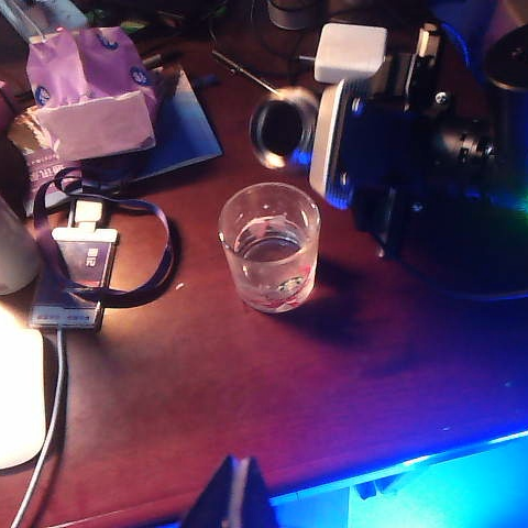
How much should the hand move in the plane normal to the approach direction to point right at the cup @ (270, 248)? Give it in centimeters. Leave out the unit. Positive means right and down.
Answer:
(-1.0, 12.3)
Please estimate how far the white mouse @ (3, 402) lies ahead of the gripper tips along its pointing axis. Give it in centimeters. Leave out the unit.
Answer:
23.0
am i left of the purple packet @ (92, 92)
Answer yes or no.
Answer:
no
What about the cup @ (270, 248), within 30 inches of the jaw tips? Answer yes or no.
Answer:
yes
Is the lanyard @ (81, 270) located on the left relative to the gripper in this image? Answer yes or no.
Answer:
yes
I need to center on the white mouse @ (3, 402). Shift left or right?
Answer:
left
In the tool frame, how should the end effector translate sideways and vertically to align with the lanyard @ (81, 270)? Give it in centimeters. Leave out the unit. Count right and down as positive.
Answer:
(-18.5, 15.0)
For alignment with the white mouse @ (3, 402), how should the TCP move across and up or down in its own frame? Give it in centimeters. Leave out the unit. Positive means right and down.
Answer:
(-21.8, 20.9)
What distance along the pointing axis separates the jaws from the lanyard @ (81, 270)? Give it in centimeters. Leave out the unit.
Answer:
33.8
